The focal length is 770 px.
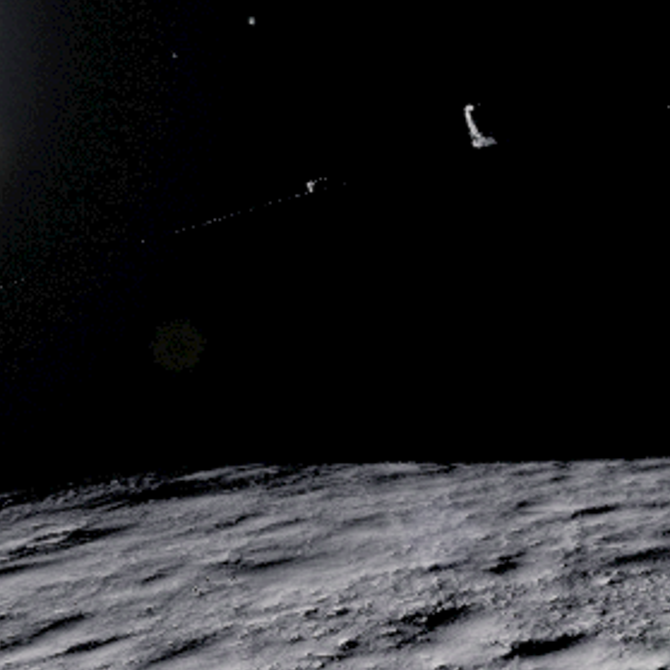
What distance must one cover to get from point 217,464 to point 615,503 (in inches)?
366

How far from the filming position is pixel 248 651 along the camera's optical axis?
19.8ft

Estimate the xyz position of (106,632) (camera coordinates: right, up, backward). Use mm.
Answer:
(-2285, -3025, -7219)

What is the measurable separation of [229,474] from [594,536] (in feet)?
28.5

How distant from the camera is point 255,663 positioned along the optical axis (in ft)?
18.9

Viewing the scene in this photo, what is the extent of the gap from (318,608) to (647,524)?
3824 mm

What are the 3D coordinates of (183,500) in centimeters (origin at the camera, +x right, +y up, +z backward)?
(-274, -309, -1338)

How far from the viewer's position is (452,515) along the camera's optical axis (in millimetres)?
9945

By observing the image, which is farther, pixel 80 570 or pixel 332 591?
pixel 80 570

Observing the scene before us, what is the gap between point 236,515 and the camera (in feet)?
38.6

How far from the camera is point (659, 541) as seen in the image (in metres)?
7.65

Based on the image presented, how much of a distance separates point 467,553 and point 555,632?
2.51 meters

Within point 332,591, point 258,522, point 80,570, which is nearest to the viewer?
point 332,591

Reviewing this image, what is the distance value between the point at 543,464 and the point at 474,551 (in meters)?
4.62

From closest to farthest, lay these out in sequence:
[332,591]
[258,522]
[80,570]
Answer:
1. [332,591]
2. [80,570]
3. [258,522]

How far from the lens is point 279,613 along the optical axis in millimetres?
6967

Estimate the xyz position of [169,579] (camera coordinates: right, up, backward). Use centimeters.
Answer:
(-199, -299, -874)

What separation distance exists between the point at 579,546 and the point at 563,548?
0.57 ft

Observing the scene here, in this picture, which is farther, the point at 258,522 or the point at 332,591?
the point at 258,522

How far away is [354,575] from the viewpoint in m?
7.91

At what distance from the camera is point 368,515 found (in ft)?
34.7

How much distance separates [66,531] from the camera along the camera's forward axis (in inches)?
482
